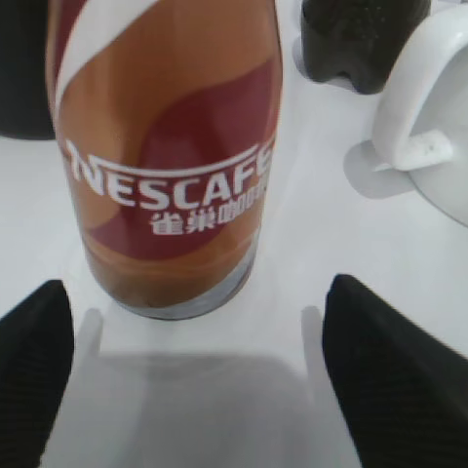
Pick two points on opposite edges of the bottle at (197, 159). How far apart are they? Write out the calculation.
Actual size ~ 4.8 cm
Edge pixels: (64, 159), (270, 159)
Size in pixels = 270 - 64 = 206 px
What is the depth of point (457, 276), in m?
0.17
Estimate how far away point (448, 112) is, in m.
0.17
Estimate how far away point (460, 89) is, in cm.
16.3
